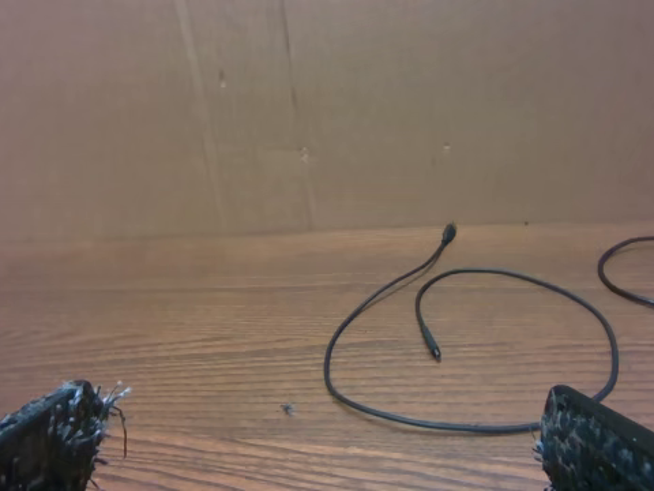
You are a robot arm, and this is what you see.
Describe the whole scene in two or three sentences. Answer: A thin black cable lies in a loose loop on a brown wood-grain surface, with part of another dark cable at the right edge. A plain brown panel that looks like cardboard stands behind the surface. Two dark, frayed-looking gripper fingers show in the lower corners.
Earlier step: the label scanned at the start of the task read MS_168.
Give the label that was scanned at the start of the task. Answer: The label scanned at the start of the task was MS_168.
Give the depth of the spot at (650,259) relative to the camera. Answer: about 46.7cm
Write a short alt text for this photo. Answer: Black cable curled on a wood-grain surface between the fingers of a robot gripper.
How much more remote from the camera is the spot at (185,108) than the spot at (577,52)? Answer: about 12.5cm
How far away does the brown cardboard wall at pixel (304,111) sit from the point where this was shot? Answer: about 59.2cm
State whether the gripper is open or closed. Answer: Open
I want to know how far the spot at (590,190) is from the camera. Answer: about 55.6cm
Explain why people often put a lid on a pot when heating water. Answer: A lid keeps heat and steam in, so the water boils sooner.
